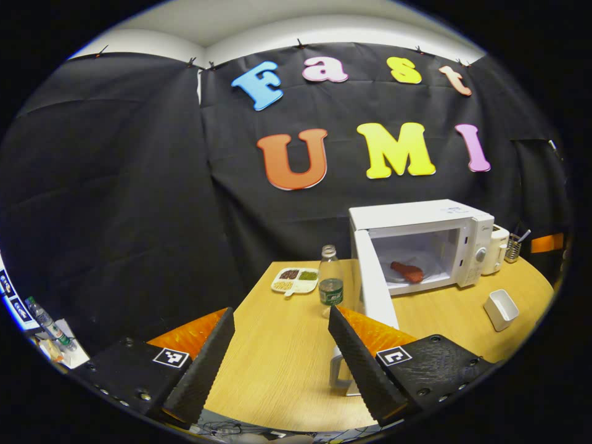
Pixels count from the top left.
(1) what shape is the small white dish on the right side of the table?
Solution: it's roughly rectangular with rounded corners.
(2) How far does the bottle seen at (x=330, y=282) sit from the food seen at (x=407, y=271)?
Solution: ~24.3 cm
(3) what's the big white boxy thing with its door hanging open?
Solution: a microwave
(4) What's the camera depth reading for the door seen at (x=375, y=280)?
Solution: ~21.4 cm
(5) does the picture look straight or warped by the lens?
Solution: it's warped by a fisheye lens, with dark corners around the rounded view.
